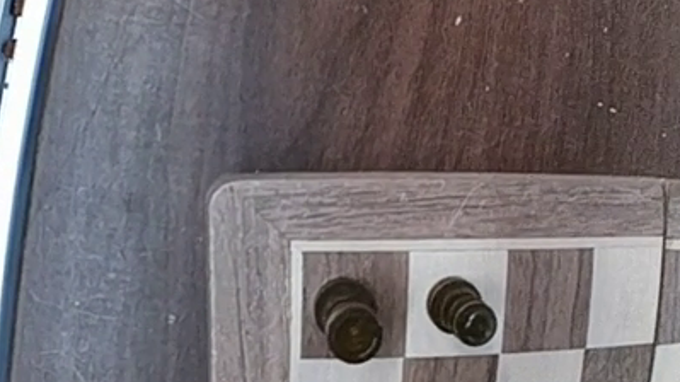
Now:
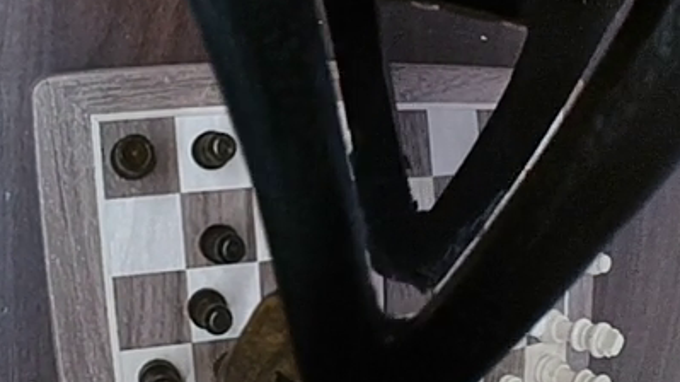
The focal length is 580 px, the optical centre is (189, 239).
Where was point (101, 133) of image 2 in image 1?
[304, 269]
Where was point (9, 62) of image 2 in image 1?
[180, 138]
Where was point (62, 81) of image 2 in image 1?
[252, 187]
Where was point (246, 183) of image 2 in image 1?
[493, 350]
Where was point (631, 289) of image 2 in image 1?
out of view
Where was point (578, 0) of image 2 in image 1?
out of view
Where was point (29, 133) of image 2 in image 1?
[205, 241]
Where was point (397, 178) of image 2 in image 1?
moved
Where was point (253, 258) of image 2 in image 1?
out of view
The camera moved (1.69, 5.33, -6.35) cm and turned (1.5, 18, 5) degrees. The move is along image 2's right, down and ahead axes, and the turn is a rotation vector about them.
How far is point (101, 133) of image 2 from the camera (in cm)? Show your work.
Match in image 1: (304, 269)
Lens distortion: small
Corrected for the turn = (304, 269) rotated by (-1.5, -18, -5) degrees = (123, 282)
Disparity in y = 282 − 133 = 149 px
Pixels from centre = 282 − 239 = 43 px
Depth = (focal length × move down − pixels from centre × move ahead) ÷ disparity = (580 × 5.33 − 43 × (-6.35)) ÷ 149 = (3091.4 − (-273.05)) ÷ 149 = 3364.45 ÷ 149 = 22.6 cm
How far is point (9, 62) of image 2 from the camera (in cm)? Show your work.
Match in image 1: (180, 138)
Lens distortion: too large to triangulate
Estimated depth ≈ 23.8 cm
